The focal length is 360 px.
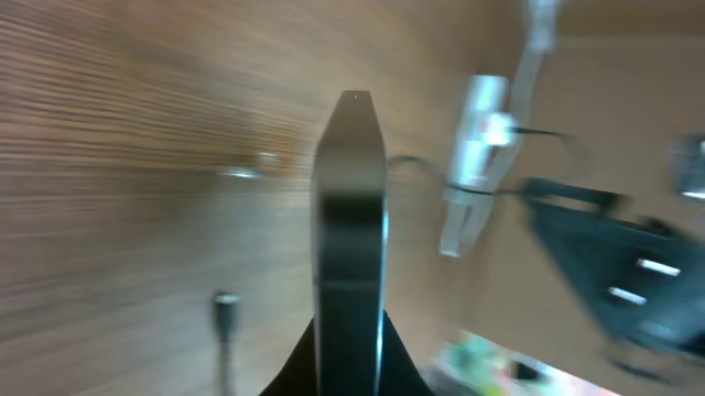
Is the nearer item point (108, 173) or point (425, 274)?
point (108, 173)

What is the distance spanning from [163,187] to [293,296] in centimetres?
15.7

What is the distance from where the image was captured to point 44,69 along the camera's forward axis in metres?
0.141

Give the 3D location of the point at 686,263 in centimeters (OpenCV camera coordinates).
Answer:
(16.8, 3.3, 17.8)

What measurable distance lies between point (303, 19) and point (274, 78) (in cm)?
4.7

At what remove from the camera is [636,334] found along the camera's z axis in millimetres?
194

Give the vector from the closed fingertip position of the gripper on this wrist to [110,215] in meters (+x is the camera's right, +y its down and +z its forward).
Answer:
(-0.118, -0.026, 0.079)

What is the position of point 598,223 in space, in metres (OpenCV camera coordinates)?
(0.136, 0.014, 0.197)

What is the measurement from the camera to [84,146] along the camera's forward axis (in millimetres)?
158

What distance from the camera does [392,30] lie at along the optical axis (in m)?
0.331

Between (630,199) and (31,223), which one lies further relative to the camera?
(630,199)

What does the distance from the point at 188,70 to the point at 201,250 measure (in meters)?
0.106

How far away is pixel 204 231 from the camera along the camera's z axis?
22.0 cm

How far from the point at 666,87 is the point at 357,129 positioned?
957mm

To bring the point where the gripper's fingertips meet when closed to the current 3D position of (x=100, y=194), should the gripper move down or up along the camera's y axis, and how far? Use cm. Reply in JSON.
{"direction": "up", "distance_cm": 3.6}

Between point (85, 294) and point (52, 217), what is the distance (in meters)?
0.043

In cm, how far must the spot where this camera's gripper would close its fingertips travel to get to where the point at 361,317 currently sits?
4.1

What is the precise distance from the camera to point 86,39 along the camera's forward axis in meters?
0.150

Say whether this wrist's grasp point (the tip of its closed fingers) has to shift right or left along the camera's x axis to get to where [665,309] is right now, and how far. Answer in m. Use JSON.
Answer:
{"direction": "right", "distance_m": 0.164}

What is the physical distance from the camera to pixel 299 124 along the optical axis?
26.3 centimetres

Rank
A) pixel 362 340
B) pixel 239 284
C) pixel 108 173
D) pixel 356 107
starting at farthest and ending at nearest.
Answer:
pixel 239 284 → pixel 108 173 → pixel 356 107 → pixel 362 340

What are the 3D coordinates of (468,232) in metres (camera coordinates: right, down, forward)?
(0.235, 0.069, 0.727)

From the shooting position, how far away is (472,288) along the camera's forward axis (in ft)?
2.921

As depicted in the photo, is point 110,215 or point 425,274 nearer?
point 110,215

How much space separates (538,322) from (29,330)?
0.956 m

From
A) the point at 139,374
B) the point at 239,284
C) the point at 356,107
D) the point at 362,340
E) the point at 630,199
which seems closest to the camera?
the point at 362,340

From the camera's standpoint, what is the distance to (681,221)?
2.371 feet
